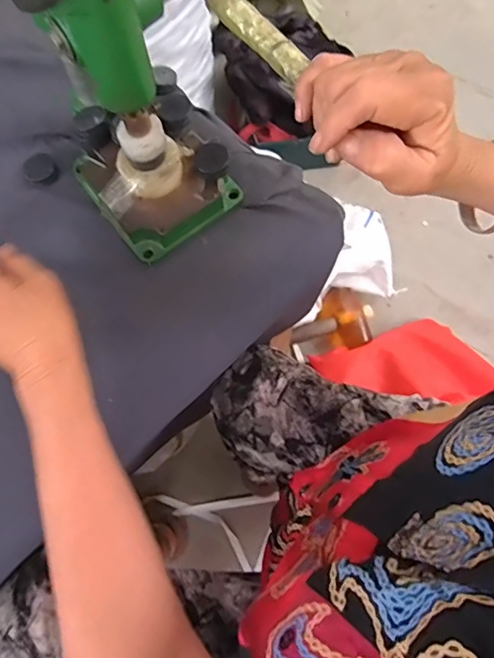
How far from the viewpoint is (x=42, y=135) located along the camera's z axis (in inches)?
19.68

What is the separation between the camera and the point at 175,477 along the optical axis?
85.6 cm

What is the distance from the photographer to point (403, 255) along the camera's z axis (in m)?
0.955

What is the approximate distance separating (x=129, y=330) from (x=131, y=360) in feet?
0.087

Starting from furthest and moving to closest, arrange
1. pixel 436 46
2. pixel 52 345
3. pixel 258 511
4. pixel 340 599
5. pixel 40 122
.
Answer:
pixel 436 46 → pixel 258 511 → pixel 40 122 → pixel 52 345 → pixel 340 599

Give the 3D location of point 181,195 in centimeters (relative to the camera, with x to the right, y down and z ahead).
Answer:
(-6.1, -12.3, 44.2)

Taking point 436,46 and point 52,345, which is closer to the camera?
point 52,345

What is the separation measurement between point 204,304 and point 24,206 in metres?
0.211

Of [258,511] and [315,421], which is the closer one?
[315,421]

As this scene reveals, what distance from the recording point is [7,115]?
1.658 ft

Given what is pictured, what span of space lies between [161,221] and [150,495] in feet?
1.791

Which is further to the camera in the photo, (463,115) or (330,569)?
(463,115)

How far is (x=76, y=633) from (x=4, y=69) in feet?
1.793

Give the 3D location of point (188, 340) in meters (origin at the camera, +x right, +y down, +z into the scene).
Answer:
(-0.055, 0.010, 0.458)

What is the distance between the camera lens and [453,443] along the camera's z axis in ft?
1.048

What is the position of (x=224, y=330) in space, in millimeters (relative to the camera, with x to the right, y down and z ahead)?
(-22, 1, 469)

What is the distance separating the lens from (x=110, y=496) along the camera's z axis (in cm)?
34.0

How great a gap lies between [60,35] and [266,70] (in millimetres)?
628

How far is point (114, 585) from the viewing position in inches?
12.23

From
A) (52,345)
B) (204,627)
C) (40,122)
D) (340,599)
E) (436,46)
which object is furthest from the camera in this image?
(436,46)

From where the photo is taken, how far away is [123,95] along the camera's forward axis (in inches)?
13.47

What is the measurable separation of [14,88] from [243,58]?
1.690ft

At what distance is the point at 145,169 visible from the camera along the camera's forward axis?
425mm
